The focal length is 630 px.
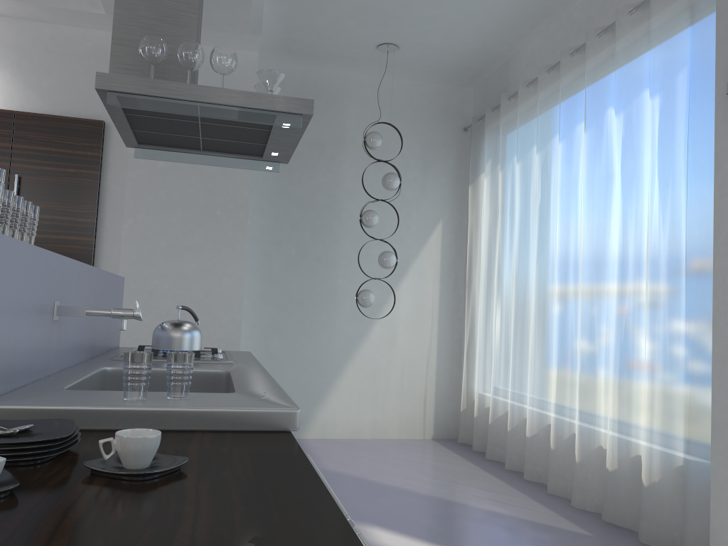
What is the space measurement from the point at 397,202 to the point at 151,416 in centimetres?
483

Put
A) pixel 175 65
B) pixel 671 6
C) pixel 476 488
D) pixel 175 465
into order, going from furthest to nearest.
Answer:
pixel 476 488
pixel 671 6
pixel 175 65
pixel 175 465

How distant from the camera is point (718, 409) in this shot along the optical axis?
9.46 ft

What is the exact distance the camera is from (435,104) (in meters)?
6.29

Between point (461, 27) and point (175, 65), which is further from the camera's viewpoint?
point (461, 27)

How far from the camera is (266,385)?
2.03m

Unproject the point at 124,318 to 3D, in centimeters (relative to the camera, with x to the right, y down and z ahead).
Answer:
(-80, 15, 209)

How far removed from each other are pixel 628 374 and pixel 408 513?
4.99 ft

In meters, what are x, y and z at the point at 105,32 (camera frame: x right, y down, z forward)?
(-1.96, -1.82, 4.77)

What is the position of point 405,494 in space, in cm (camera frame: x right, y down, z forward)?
(27, 145, 413)

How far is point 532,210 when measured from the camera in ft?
16.1

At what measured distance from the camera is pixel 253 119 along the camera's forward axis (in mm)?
2756

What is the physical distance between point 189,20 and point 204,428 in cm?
219

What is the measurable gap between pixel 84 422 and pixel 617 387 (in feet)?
10.1

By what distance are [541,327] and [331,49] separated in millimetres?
3033

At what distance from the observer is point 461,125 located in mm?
6345

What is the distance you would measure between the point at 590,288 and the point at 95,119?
3.70 meters

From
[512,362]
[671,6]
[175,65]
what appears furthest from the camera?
[512,362]

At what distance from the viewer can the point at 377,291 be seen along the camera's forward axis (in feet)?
19.8

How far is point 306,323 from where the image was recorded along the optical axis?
5.87 meters

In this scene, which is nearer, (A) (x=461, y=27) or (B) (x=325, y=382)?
(A) (x=461, y=27)

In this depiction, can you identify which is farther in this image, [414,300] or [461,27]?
[414,300]

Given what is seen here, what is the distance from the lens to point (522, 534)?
346 cm
